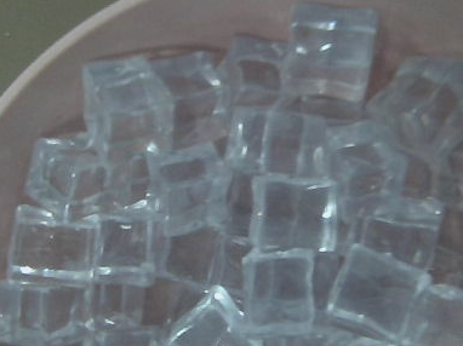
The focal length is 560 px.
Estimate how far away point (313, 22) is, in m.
0.160
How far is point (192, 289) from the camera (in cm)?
17.9
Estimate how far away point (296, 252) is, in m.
0.171
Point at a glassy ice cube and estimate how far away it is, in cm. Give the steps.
Position in the image: (296, 217)
Edge pixels: (254, 211), (336, 213)
Size in the image = √((336 − 254)² + (213 − 211)²) = 82 px
Real size ≈ 2.5 cm
Depth = focal length × real size ÷ size in the image = 560 × 2.5 ÷ 82 = 17.1 cm
